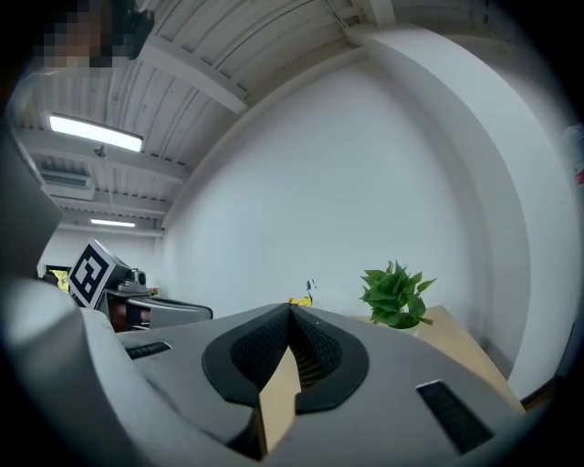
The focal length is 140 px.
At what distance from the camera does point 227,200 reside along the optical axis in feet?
5.291

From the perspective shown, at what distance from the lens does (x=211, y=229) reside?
1.791 m

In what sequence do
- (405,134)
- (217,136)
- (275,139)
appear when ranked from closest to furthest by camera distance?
(405,134), (275,139), (217,136)

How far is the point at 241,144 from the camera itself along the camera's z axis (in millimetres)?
1589

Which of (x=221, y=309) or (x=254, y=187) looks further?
(x=221, y=309)

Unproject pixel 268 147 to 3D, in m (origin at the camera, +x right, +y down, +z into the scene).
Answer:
(-0.249, -0.889, 1.308)

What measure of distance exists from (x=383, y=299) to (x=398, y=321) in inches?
5.42

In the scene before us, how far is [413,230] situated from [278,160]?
1208 mm

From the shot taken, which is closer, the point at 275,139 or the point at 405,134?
the point at 405,134

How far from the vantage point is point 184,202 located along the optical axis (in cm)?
258.3

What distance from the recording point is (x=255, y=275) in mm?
1240

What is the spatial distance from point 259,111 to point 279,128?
0.566 meters

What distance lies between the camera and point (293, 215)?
1078 millimetres

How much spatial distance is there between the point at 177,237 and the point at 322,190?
3434 millimetres

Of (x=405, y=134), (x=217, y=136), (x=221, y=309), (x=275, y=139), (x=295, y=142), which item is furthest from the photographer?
(x=217, y=136)

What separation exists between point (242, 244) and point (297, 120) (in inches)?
54.38

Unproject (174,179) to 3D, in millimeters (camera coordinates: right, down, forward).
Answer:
(-2502, -1117, 2301)

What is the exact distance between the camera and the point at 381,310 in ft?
1.251

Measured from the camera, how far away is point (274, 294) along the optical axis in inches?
43.53

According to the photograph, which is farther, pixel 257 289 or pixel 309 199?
pixel 257 289

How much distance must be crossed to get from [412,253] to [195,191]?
3.127 m

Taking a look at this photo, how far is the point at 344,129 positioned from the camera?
2.982ft

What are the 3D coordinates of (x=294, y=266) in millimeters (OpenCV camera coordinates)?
(14, 267, 1027)
